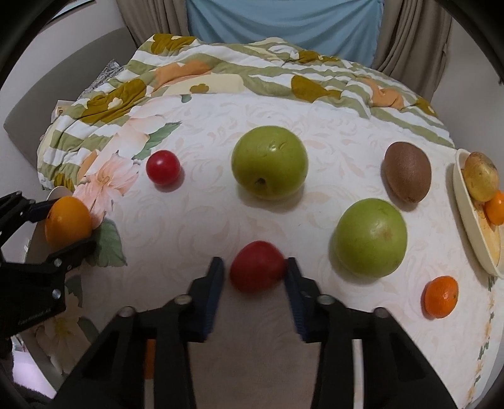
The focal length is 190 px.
Input: What are the coordinates, in inches, of the kiwi in a camera-centered frame with axes x right, y down, z forward?
Output: (5.2, -1.7, 4.8)
